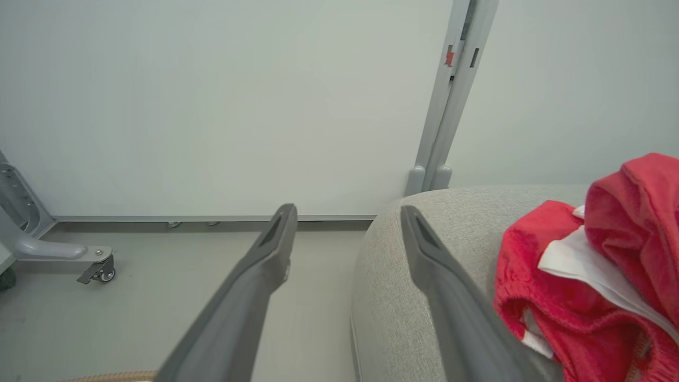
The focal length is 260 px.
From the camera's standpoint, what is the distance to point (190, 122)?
0.533 metres

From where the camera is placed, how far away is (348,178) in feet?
2.113

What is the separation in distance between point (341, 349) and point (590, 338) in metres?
0.440

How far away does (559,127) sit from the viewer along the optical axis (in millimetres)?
601

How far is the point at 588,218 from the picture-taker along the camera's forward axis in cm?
18.1

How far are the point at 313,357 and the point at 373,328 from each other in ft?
0.865

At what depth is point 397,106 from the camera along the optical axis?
0.550 metres

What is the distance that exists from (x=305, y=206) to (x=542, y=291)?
0.557m

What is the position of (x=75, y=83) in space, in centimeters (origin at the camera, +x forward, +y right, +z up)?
(46.9, -50.2, 20.4)

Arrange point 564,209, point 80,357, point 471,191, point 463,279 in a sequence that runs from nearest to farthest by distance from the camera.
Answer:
point 463,279
point 564,209
point 471,191
point 80,357

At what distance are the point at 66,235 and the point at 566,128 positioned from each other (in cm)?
132.3

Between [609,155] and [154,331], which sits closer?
[154,331]

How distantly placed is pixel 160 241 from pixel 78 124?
337 mm

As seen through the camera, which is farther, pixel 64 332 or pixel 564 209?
pixel 64 332

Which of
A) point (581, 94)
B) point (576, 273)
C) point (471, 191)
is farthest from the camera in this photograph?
point (581, 94)

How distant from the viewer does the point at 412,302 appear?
0.839ft

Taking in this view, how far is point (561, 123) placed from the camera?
595 millimetres

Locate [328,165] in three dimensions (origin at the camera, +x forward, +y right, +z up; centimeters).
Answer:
(61.8, -2.7, 6.0)

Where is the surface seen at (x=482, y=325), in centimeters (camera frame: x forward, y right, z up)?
(6.1, 3.4, -3.2)

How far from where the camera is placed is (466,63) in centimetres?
51.3

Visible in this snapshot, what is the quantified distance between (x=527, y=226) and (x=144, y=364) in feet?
2.103

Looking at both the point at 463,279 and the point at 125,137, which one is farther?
the point at 125,137

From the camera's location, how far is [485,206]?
0.324m
